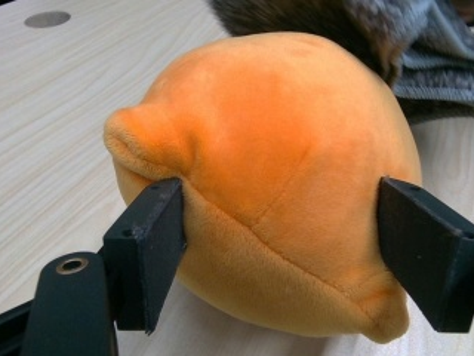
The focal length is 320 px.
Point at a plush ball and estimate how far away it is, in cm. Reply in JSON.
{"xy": [271, 163], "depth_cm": 8.2}
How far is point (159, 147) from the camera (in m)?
0.083
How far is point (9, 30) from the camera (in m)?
0.356
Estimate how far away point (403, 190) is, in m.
0.081
